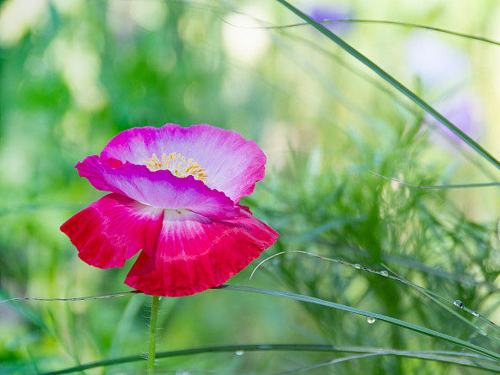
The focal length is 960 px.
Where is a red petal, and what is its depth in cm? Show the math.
Location: (199, 253)
Endpoints: (125, 280), (271, 228)
Size in the image = √((271 - 125)² + (280 - 228)²) = 155 px
Real size ≈ 4.4 cm
Depth = focal length × real size / size in the image = 960 × 4.4 / 155 = 27.3 cm
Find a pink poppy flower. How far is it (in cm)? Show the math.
Location: (172, 207)
Endpoints: (60, 228), (263, 176)
Size in the image = √((263 - 60)² + (228 - 176)²) = 210 px
Real size ≈ 6.0 cm
Depth = focal length × real size / size in the image = 960 × 6.0 / 210 = 27.4 cm
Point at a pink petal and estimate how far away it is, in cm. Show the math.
Location: (199, 146)
Endpoints: (114, 136), (264, 167)
Size in the image = √((264 - 114)² + (167 - 136)²) = 153 px
Real size ≈ 4.6 cm
Depth = focal length × real size / size in the image = 960 × 4.6 / 153 = 28.9 cm
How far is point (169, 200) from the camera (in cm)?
26.6
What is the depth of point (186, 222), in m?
0.279
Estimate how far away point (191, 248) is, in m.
0.271
